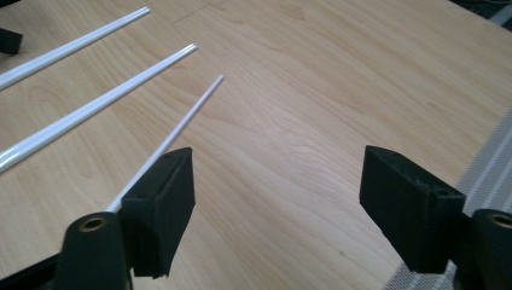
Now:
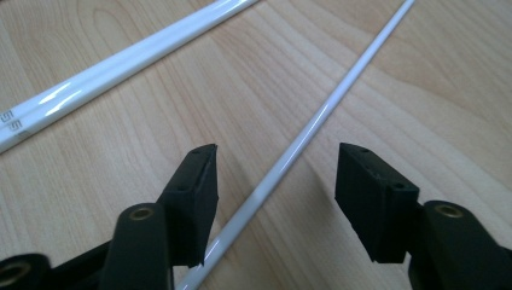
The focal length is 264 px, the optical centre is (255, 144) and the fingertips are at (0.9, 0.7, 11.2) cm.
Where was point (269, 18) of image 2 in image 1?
[144, 94]
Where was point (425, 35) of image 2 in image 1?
[229, 94]
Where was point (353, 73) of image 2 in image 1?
[186, 117]
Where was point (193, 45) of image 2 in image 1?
[100, 113]
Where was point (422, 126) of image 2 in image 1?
[223, 140]
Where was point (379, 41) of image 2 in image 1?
[202, 99]
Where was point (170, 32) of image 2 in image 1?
[86, 107]
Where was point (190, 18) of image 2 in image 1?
[98, 99]
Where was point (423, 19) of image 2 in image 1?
[229, 86]
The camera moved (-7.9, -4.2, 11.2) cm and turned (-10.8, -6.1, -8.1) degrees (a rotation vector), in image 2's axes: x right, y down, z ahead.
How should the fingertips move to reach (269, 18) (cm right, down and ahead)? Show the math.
Match in image 1: (144, 94)
Lens distortion: small
Without the rotation = (144, 94) rotated by (10.8, 6.1, 8.1) degrees = (182, 29)
Disparity in x = 182 - 269 = -87 px
Pixels from centre = 182 - 255 = -73 px
Depth = (focal length * move right - pixels from centre * move ahead) / disparity = (264 * (-7.9) - (-73) * 11.2) / (-87) = (-2085.6 - (-817.6)) / (-87) = -1268 / (-87) = 14.6 cm
Right of the camera = (x - centre x) * depth / focal length = (269 - 255) * 14.6 / 264 = 0.8 cm
Down from the camera = (y - centre y) * depth / focal length = (18 - 144) * 14.6 / 264 = -7.0 cm
From the fingertips = (right, down, depth) - fingertips = (0.8, -7.0, 14.6) - (0.9, 0.7, 11.2) = (-0.1, -7.7, 3.4) cm
If I closed now, would that point be between the fingertips? no
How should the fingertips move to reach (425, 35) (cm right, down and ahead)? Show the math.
Match in image 1: (229, 94)
Lens distortion: small
Without the rotation = (229, 94) rotated by (10.8, 6.1, 8.1) degrees = (268, 39)
Disparity in x = 268 - 425 = -157 px
Pixels from centre = 268 - 255 = 13 px
Depth = (focal length * move right - pixels from centre * move ahead) / disparity = (264 * (-7.9) - 13 * 11.2) / (-157) = (-2085.6 - 145.6) / (-157) = -2231.2 / (-157) = 14.2 cm
Right of the camera = (x - centre x) * depth / focal length = (425 - 255) * 14.2 / 264 = 9.1 cm
Down from the camera = (y - centre y) * depth / focal length = (35 - 144) * 14.2 / 264 = -5.9 cm
From the fingertips = (right, down, depth) - fingertips = (9.1, -5.9, 14.2) - (0.9, 0.7, 11.2) = (8.2, -6.6, 3.0) cm
If I closed now, would that point be between the fingertips? no
